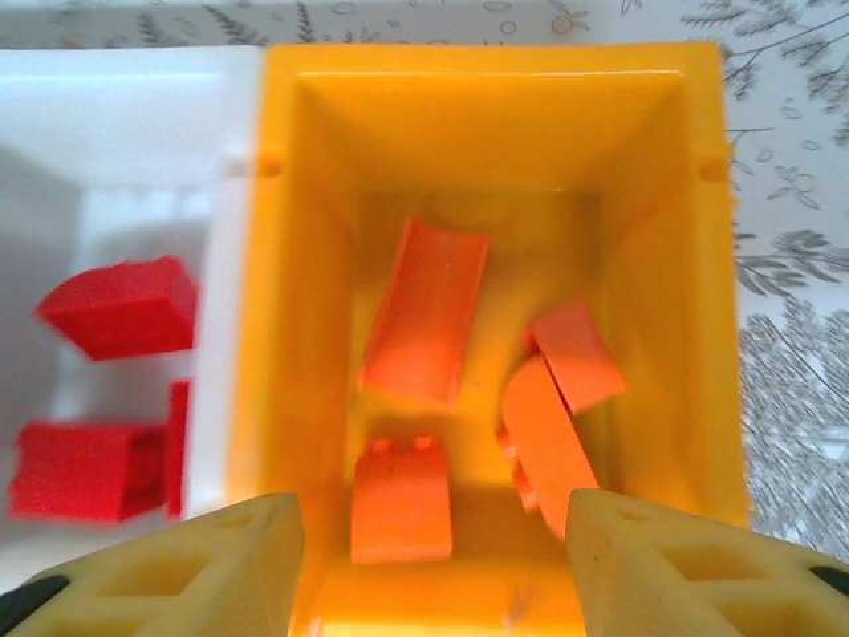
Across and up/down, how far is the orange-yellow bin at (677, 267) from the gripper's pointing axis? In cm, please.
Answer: right: 6.4; up: 2.7
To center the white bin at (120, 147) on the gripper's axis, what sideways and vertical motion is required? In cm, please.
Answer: left: 10.6; up: 5.0
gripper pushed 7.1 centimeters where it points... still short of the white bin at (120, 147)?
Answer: yes
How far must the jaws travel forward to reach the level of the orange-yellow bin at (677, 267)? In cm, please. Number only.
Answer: 5.7
